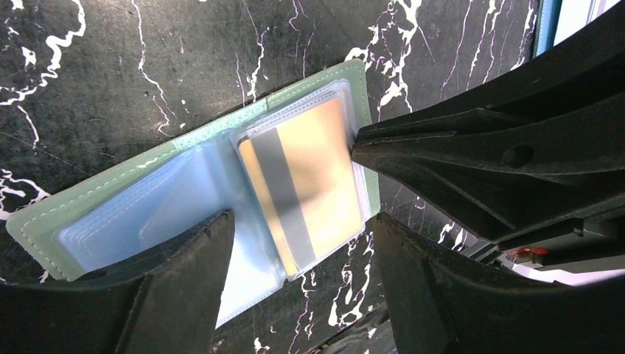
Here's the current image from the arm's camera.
Looking through the camera, pixel (67, 43) is about 9.6 cm away.
In this image, the depth of pixel (217, 304) is roughly 12.3 cm.
Of pixel (357, 320) and pixel (601, 41), the more remote from the camera is pixel (357, 320).
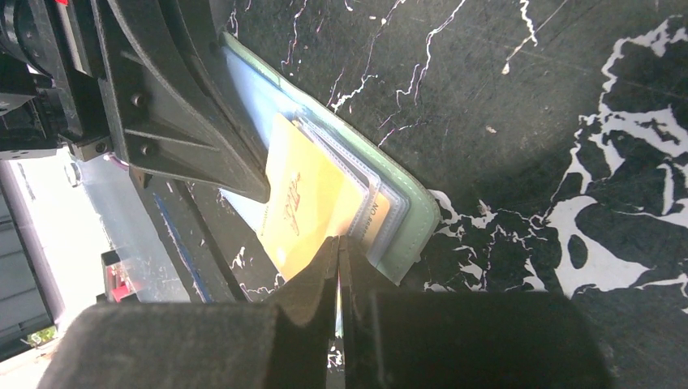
Looking through the camera, pixel (70, 82) is about 16.2 cm away.
In this image, the depth of pixel (490, 239) is roughly 11.9 cm.
Of pixel (593, 283) and pixel (230, 164), the more remote from the camera is pixel (230, 164).
